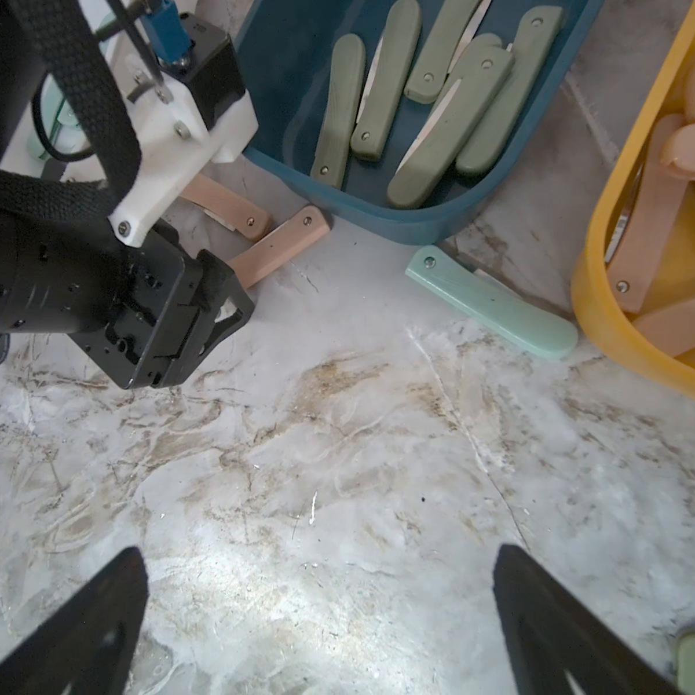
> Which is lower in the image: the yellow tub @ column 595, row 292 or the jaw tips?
the jaw tips
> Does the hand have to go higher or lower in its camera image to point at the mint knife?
up
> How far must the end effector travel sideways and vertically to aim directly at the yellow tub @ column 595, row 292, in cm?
right: 10.5, up: 3.7
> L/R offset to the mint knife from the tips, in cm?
right: 9.1
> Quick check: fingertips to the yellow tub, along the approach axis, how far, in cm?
8.2
